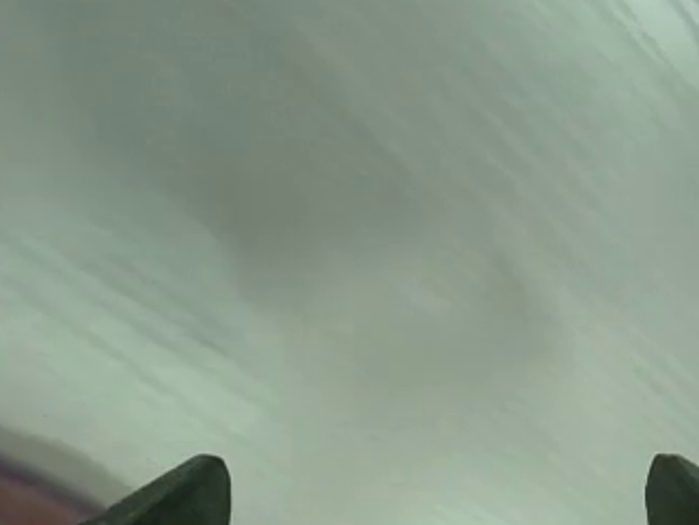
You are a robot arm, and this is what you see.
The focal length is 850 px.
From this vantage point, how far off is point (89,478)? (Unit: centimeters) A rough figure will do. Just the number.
18
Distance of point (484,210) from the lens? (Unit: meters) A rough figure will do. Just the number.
0.16
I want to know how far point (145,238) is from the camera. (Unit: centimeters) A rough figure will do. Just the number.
16
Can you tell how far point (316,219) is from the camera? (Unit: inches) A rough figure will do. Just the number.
6
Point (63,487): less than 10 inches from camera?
yes
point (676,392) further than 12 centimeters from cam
yes
